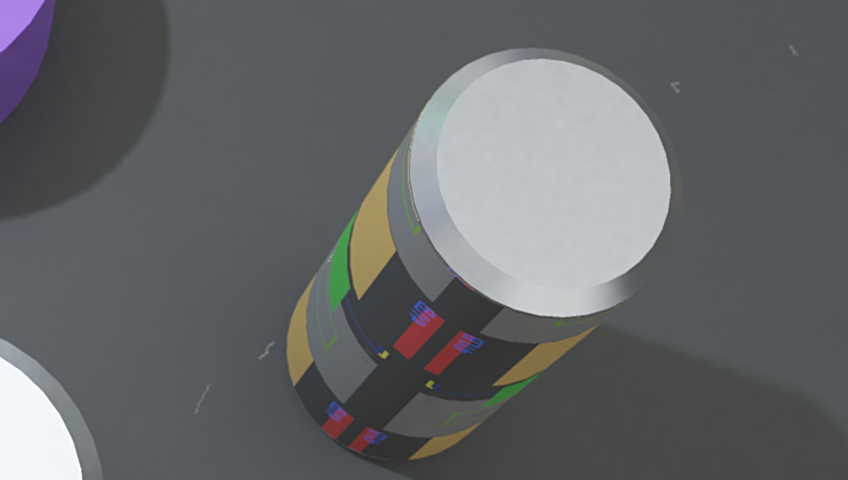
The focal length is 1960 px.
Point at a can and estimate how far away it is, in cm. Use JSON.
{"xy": [484, 251], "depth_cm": 35.1}
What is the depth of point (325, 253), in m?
0.487
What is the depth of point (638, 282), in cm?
35.9
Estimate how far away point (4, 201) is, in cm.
47.1
